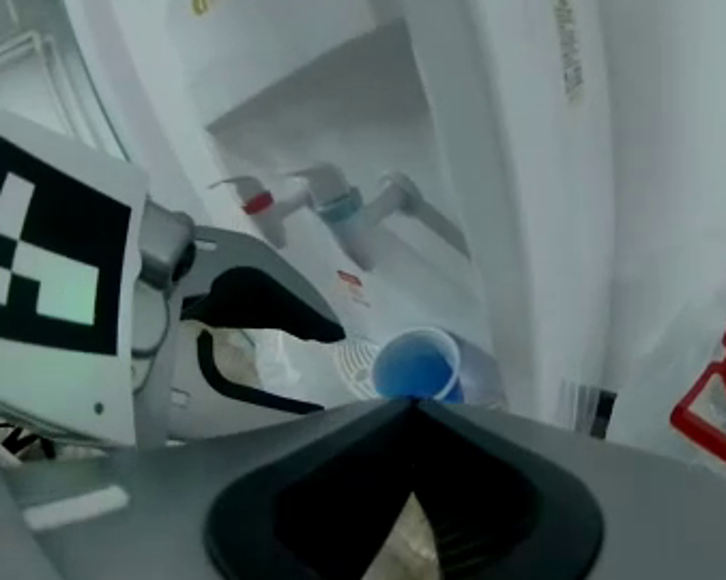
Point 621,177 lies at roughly 0.279 m from the camera.
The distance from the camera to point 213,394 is 0.136 m.
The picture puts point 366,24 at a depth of 0.094 m.
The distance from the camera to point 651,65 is 0.184 m.
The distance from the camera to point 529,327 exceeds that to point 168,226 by 0.040 m.
